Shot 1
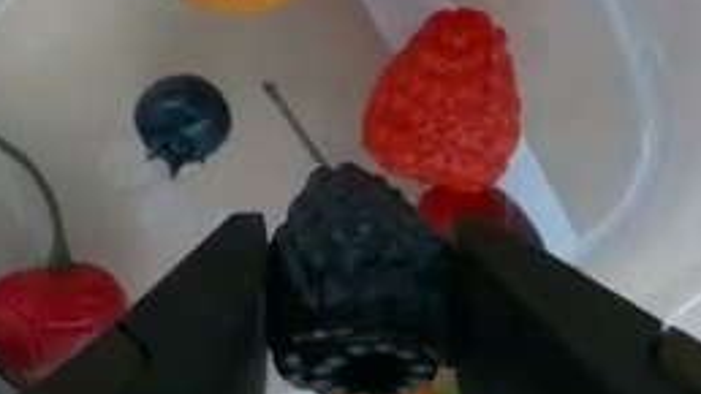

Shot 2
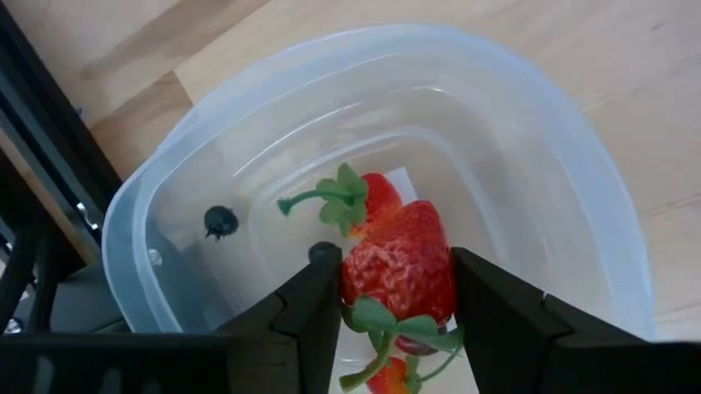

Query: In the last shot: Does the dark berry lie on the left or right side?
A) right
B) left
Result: B)
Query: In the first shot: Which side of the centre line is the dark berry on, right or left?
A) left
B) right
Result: A)
